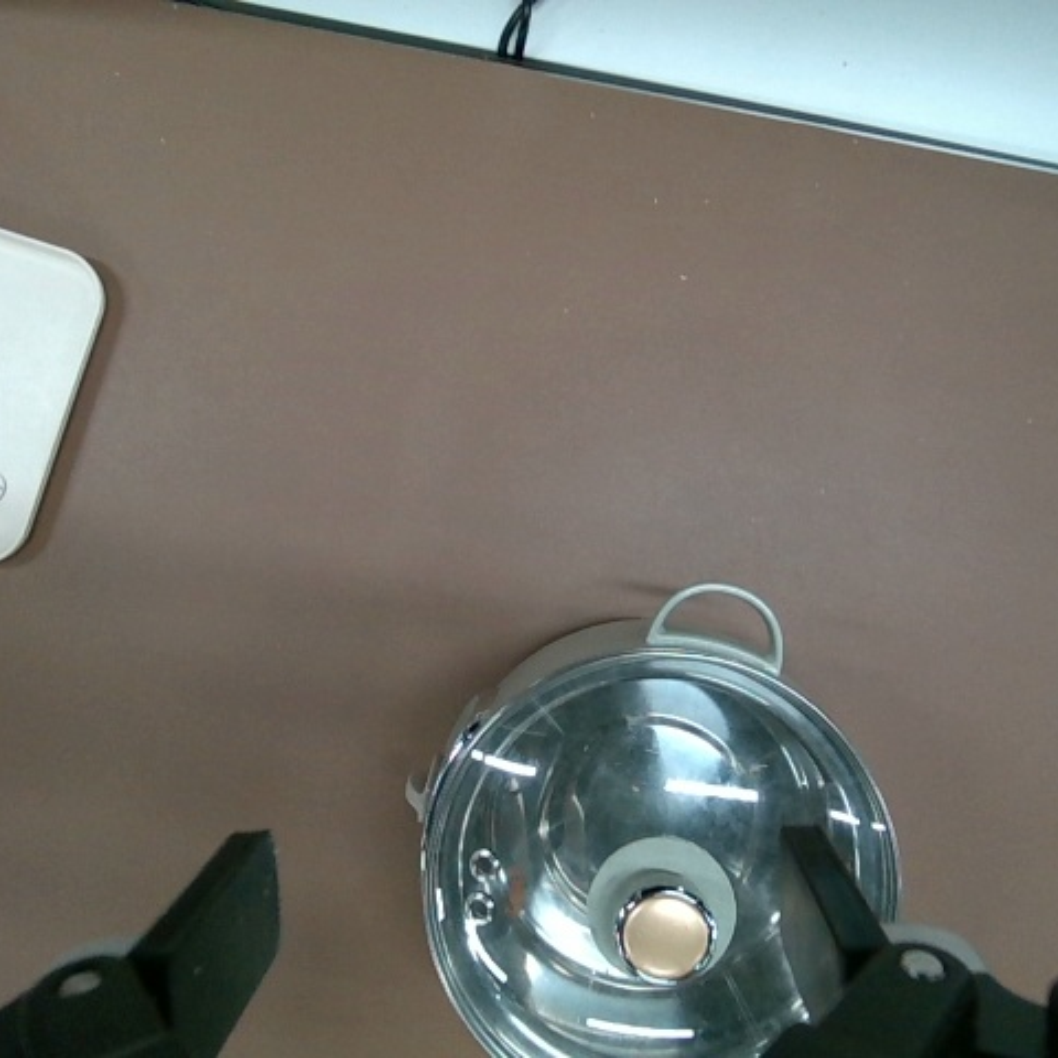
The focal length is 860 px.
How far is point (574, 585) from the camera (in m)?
0.567
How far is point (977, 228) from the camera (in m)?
0.569
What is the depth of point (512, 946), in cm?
47.7
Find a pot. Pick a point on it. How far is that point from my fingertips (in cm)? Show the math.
Where the fingertips would meet: at (529, 843), depth ≈ 16.4 cm
Pot: at (607, 803), depth ≈ 53.7 cm
Forward = object depth - fingertip depth = 53.7 - 16.4 = 37.3 cm
Right of the fingertips ≈ 2.5 cm
Down from the fingertips ≈ 11.1 cm
Total distance = √(forward² + right² + down²) = √(37.3² + 2.5² + 11.1²) = 39.0 cm
